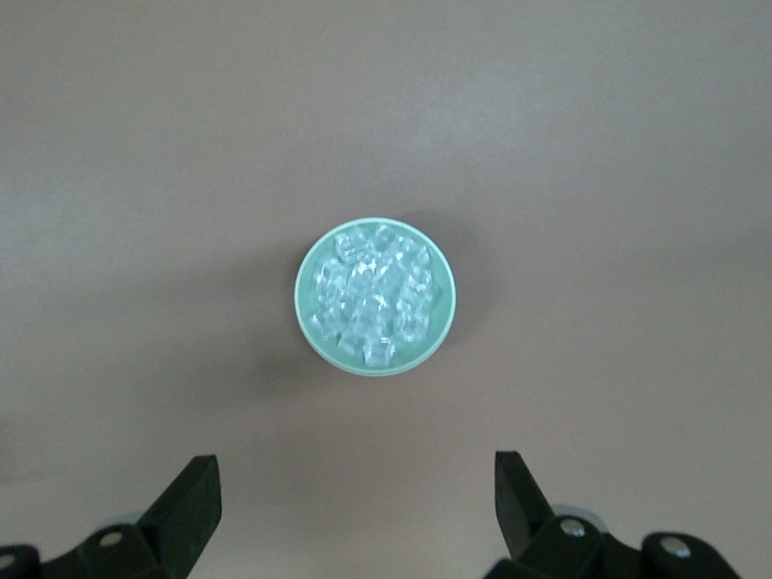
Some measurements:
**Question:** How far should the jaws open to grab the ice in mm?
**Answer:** 109 millimetres.

